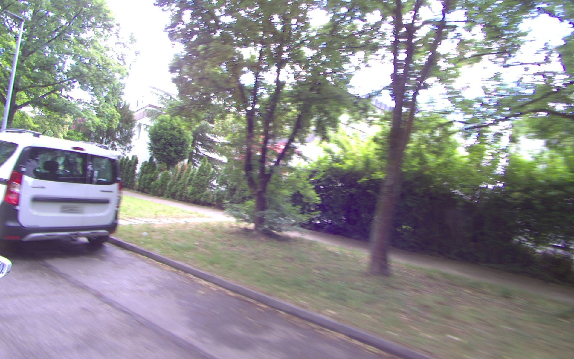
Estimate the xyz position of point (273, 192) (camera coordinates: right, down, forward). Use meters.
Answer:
(-0.41, 0.13, 8.27)

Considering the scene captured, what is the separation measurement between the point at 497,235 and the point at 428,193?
2.50 metres

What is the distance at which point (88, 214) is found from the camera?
4.84 m

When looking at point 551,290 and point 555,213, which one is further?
point 555,213

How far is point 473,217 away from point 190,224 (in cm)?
886

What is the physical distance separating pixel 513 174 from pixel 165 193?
49.5ft

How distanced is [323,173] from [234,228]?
4046mm

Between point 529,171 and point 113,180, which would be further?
point 529,171

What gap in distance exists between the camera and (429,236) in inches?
383

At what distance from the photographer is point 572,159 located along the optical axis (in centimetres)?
788

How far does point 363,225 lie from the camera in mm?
10698

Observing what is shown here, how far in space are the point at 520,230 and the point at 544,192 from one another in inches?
45.1

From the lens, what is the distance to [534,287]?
6.78 m

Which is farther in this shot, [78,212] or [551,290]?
[551,290]

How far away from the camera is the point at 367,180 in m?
9.53

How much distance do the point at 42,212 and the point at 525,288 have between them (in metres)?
9.26

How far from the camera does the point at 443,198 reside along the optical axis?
9.60m

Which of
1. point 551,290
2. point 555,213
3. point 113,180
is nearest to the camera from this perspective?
point 113,180

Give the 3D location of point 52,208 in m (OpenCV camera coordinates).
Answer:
(-3.49, 0.29, 4.36)

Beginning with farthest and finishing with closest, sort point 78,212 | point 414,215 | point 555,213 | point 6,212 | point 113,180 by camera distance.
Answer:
1. point 414,215
2. point 555,213
3. point 113,180
4. point 78,212
5. point 6,212

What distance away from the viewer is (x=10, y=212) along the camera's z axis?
404cm

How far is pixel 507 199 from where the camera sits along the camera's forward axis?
8.22 meters

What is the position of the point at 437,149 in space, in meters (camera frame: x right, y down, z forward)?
(3.66, -0.90, 7.25)
